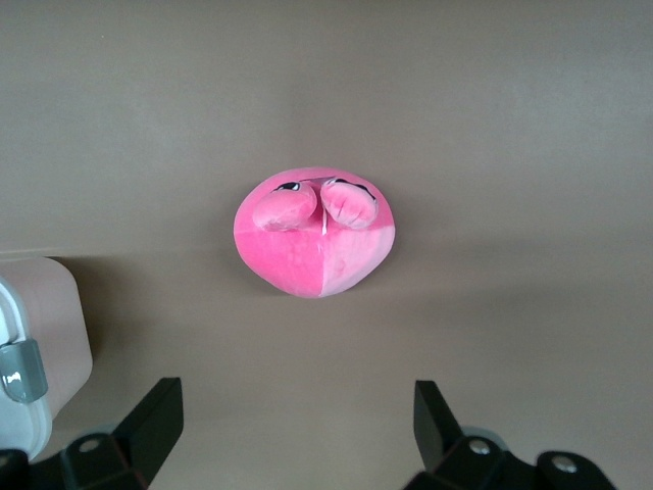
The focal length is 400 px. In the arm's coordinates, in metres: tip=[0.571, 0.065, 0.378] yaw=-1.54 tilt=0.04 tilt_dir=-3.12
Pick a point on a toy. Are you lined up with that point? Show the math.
Toy: at (313, 229)
Spot straight below the gripper: (316, 269)
Gap right in the picture ≈ -0.002 m
Gap up in the picture ≈ 0.041 m
Picture right, in the arm's axes = (cos(yaw), sin(yaw)) = (cos(-1.54), sin(-1.54)) = (0.031, -1.000)
Picture up, in the arm's axes = (-sin(yaw), cos(yaw)) = (1.000, 0.031)
Move = gap right · picture right + gap up · picture up = -0.002 · (0.031, -1.000) + 0.041 · (1.000, 0.031) = (0.041, 0.003) m
New position = tip + move = (0.571, 0.065) + (0.041, 0.003) = (0.612, 0.068) m
Distance to move = √(0.041² + 0.003²) = 0.041 m
Lined up (within 0.02 m)? 0.041 ≥ 0.02, so no
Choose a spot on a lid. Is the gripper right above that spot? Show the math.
Lid: at (26, 421)
Spot straight below the gripper: (316, 269)
Gap right in the picture ≈ -0.308 m
Gap up in the picture ≈ -0.158 m
Picture right, in the arm's axes = (cos(yaw), sin(yaw)) = (cos(-1.54), sin(-1.54)) = (0.031, -1.000)
Picture up, in the arm's axes = (-sin(yaw), cos(yaw)) = (1.000, 0.031)
Move = gap right · picture right + gap up · picture up = -0.308 · (0.031, -1.000) + (-0.158) · (1.000, 0.031) = (-0.168, 0.303) m
New position = tip + move = (0.571, 0.065) + (-0.168, 0.303) = (0.403, 0.368) m
Distance to move = √((-0.168)² + 0.303²) = 0.346 m
Lined up (within 0.02 m)? 0.346 ≥ 0.02, so no
